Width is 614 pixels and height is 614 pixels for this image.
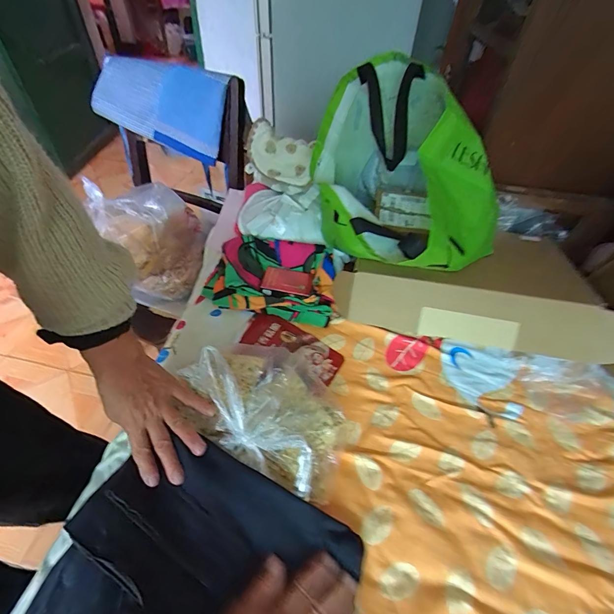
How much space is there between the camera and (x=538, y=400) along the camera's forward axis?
52.7 cm

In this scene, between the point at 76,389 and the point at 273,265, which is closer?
the point at 273,265

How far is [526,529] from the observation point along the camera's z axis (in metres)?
0.413

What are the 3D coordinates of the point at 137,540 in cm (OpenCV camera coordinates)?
(-18.0, 24.9, 35.6)

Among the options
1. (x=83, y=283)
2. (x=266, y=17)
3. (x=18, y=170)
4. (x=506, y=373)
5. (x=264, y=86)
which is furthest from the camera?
(x=264, y=86)

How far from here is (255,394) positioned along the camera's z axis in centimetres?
42.9

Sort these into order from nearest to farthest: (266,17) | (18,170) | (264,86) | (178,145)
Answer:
(18,170) < (178,145) < (266,17) < (264,86)

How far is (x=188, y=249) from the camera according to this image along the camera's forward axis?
2.593 feet

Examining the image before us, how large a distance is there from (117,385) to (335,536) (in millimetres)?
308

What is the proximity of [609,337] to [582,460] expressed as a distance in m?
0.176

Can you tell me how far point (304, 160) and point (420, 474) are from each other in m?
0.563

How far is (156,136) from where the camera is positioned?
2.730ft

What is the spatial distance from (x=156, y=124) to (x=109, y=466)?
2.533ft

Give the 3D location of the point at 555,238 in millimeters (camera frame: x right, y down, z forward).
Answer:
(489, -134, 659)

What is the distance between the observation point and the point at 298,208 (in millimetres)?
651

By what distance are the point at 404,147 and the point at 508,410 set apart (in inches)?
17.93

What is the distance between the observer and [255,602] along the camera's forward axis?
0.329 metres

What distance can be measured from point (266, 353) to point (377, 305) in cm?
20.0

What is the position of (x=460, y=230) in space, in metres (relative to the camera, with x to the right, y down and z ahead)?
(0.214, -0.106, 0.466)

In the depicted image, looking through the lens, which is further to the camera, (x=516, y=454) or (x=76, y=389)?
(x=76, y=389)

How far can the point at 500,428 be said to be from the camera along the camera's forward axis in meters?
0.500

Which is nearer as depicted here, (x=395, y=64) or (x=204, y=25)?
(x=395, y=64)

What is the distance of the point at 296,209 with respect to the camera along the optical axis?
0.650m
